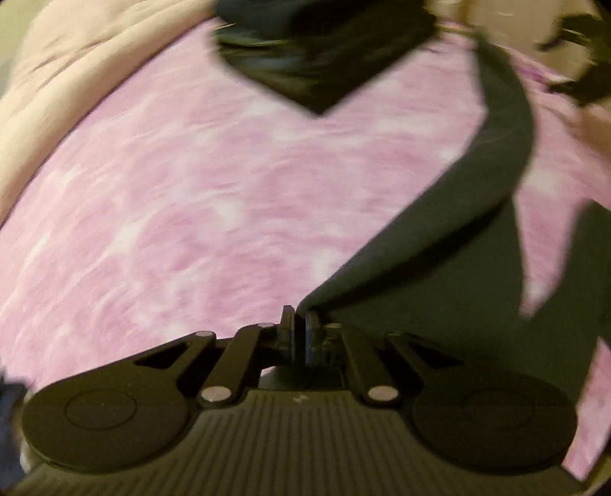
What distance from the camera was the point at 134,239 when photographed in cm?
31.3

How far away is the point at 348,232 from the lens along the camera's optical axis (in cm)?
26.7

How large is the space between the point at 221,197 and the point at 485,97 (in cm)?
37.0

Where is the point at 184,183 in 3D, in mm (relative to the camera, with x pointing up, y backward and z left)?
(78, -333, 148)

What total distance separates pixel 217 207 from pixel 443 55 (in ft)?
1.346

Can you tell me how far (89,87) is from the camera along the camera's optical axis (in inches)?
18.14

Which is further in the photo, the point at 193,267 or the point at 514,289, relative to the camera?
the point at 193,267

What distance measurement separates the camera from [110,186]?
36.2 cm

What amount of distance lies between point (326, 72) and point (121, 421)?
1.221ft

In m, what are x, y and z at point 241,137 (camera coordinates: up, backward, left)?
(0.138, -0.345, 0.078)

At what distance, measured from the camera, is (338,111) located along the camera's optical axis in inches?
13.01

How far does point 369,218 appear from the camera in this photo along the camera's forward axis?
268mm

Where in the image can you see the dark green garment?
(451, 275)

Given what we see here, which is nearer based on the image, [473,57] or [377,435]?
[377,435]

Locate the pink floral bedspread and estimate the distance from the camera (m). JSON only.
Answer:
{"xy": [214, 198], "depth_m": 0.314}

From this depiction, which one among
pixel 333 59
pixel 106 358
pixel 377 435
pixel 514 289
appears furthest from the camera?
pixel 333 59

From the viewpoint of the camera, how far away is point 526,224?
0.221m

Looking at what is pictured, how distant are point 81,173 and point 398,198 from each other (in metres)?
0.525

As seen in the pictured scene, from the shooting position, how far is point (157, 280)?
0.286 m

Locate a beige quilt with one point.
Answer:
(64, 64)
